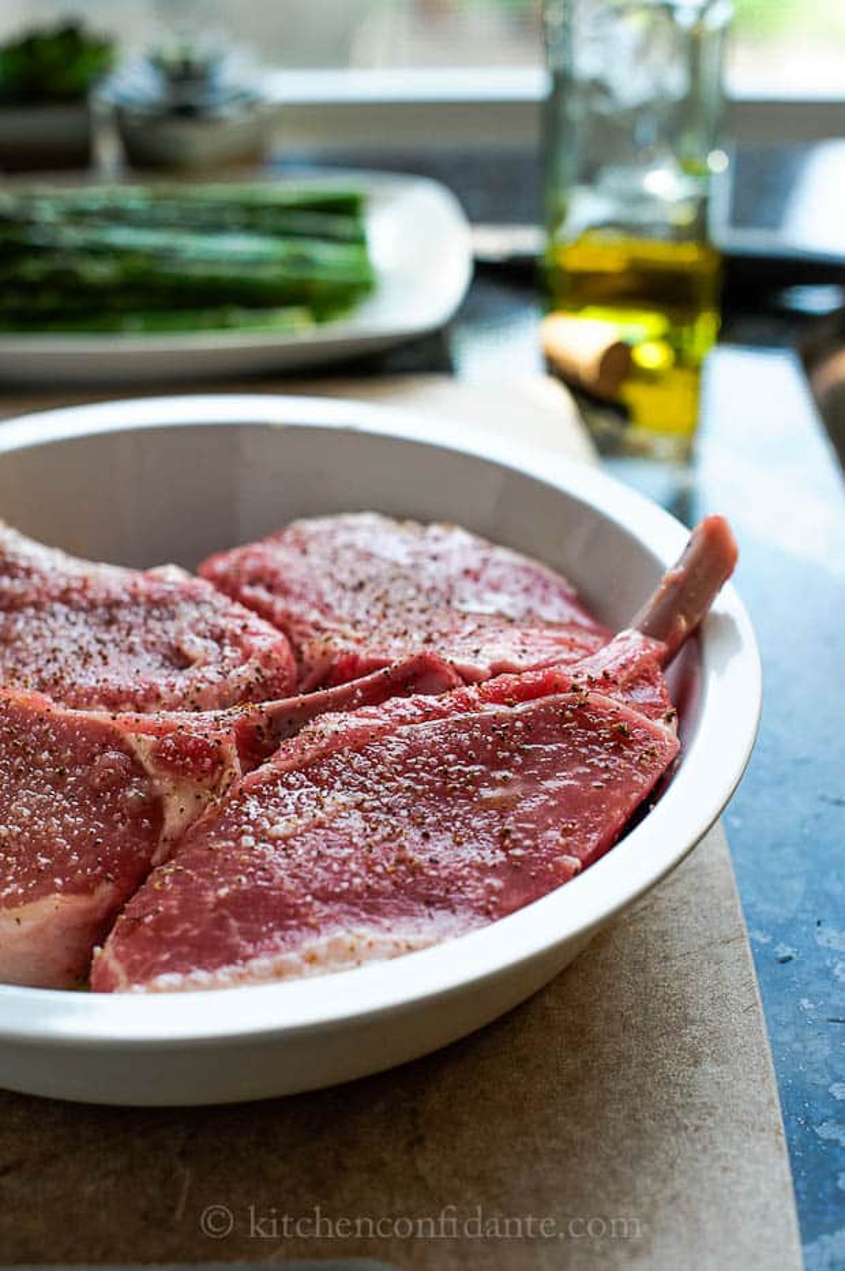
Any idea how wide the olive oil in bottle seen at (649, 325) is? Use a full sentence.
Answer:
The span of the olive oil in bottle seen at (649, 325) from edge to edge is 59 millimeters.
For this image, determine the depth of the raw red meat seen at (419, 813). Use a full sentence.
Answer:
Measured from the camera, the raw red meat seen at (419, 813) is 497 millimeters away.
Planning a pinch grasp: is the cork stopper narrower than the 43 millimeters finger gap?
Answer:
yep
Estimate the distance that separates the olive oil in bottle seen at (649, 325) and the cork stopper seen at (586, 353). Use a full sentence.
Answer:
The vector from the olive oil in bottle seen at (649, 325) to the cork stopper seen at (586, 353) has a length of 36 millimeters.
